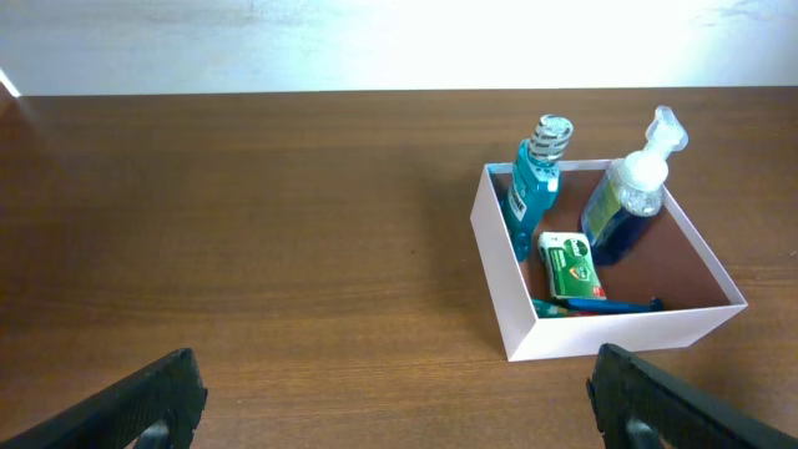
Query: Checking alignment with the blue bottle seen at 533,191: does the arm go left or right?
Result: Right
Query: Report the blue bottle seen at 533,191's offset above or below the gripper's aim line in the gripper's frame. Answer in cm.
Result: 6.8 cm down
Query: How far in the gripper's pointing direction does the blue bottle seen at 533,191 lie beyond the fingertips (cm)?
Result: 28.9 cm
